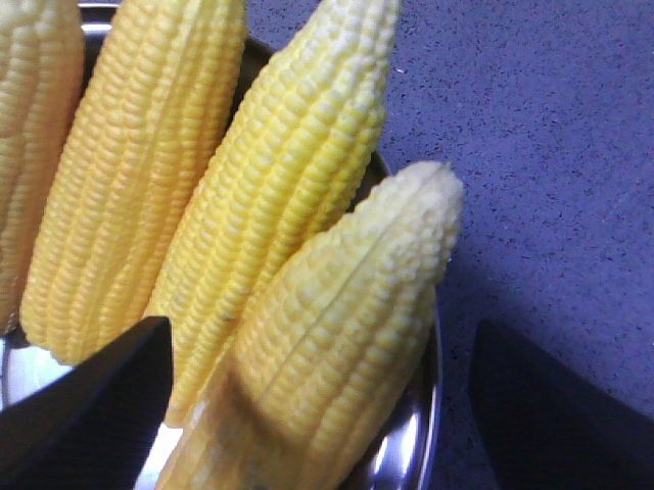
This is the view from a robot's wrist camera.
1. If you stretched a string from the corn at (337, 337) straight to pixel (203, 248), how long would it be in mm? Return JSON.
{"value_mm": 58}
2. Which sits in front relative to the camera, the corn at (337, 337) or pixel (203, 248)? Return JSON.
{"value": "corn at (337, 337)"}
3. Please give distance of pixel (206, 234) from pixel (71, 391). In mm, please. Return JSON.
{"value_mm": 71}
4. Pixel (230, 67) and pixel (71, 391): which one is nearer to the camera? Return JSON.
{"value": "pixel (71, 391)"}
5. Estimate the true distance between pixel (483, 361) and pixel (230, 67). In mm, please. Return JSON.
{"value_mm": 111}
